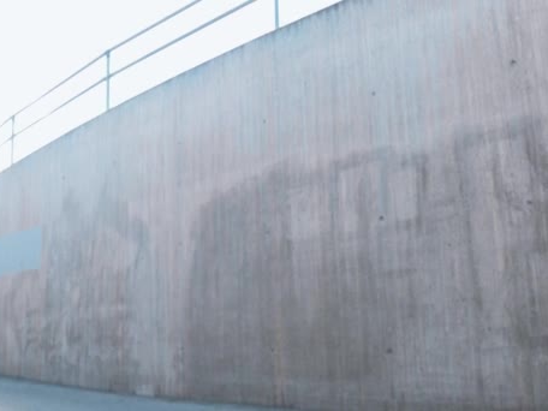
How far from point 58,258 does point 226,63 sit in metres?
6.53

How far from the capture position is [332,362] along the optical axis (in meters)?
8.54

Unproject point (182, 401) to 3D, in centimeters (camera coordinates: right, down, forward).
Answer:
(-136, 291, 1048)

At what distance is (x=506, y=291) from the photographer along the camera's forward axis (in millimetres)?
7040

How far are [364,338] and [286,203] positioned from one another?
2.20m

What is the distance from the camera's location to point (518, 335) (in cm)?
687

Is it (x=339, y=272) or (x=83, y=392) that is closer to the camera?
(x=339, y=272)

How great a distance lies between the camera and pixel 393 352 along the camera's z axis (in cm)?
787

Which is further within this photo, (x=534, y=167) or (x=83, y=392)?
(x=83, y=392)

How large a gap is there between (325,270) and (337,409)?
1665 millimetres

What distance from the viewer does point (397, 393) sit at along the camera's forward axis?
7.75 m

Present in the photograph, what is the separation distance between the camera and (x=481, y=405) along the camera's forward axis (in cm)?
700

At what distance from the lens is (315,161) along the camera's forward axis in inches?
362

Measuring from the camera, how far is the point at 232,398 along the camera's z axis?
32.2 ft

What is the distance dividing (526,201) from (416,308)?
168 centimetres

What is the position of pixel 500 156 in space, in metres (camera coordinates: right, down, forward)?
(2.36, -0.51, 7.31)

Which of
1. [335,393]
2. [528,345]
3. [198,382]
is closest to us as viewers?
[528,345]

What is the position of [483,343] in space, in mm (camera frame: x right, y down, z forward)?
(2124, 1393, 7096)

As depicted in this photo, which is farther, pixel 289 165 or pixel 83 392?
pixel 83 392

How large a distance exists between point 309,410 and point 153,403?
2961 mm

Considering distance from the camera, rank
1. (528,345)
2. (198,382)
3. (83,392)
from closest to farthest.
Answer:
(528,345)
(198,382)
(83,392)

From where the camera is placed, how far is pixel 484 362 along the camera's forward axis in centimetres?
705

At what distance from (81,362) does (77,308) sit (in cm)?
105
